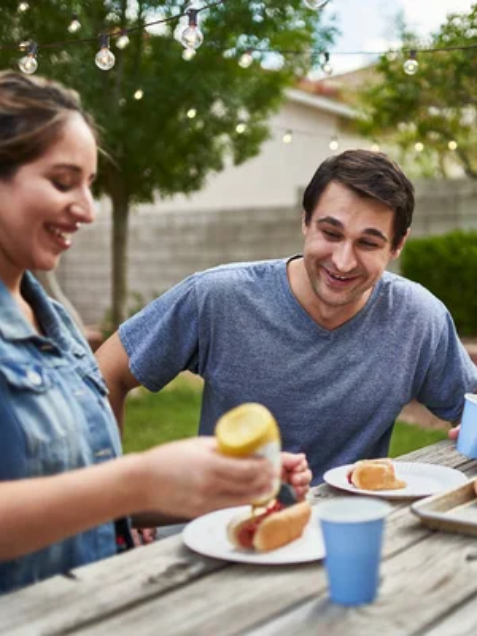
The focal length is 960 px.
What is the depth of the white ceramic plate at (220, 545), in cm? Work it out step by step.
Edges: (182, 531), (324, 542)
Actual size ~ 24.7 cm
Apparent size = sqrt((324 - 182)**2 + (542 - 531)**2) = 142 px
Distance from the camera = focal length * actual size / apparent size = 960 * 24.7 / 142 = 167.0 cm
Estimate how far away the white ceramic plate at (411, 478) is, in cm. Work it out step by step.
Edges: (323, 478), (468, 478)
Actual size ~ 32.4 cm
Apparent size = 468 - 323 = 145 px
Distance from the camera = focal length * actual size / apparent size = 960 * 32.4 / 145 = 214.5 cm
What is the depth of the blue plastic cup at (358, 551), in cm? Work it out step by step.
Edges: (353, 497), (353, 606)
Actual size ~ 15.8 cm
Apparent size = 606 - 497 = 109 px
Distance from the camera = focal length * actual size / apparent size = 960 * 15.8 / 109 = 139.2 cm
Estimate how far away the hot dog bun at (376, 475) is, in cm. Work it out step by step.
Edges: (351, 484), (403, 481)
Actual size ~ 11.4 cm
Apparent size = sqrt((403 - 351)**2 + (484 - 481)**2) = 52 px
Distance from the camera = focal length * actual size / apparent size = 960 * 11.4 / 52 = 210.5 cm
